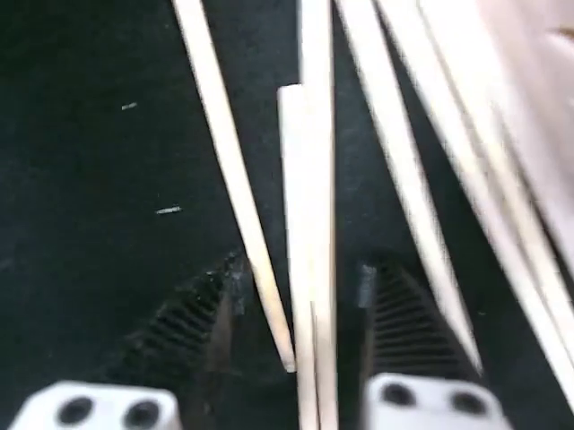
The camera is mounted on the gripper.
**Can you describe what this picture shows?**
Several thin, pale sticks lie on a dark surface, with the two ribbed dark fingers of a gripper reaching in from the bottom and a blurry pinkish shape at the upper right.

**Camera distance of the spot at column 185, row 315 (cm)? Answer in JSON.**
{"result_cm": 10.1}

**What's the camera's distance to the desk seen at column 91, row 179 (cm)? Answer in JSON.**
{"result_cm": 11.0}

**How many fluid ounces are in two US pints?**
Two US pints make 32 US fluid ounces.

**Note to self: check how much farther the spot at column 256, row 379 is from the camera than the spot at column 52, row 162. Answer in cm. Answer in JSON.**
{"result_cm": 2.3}

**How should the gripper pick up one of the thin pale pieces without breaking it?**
Grip gently across its middle

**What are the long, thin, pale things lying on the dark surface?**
Thin sticks, probably wooden

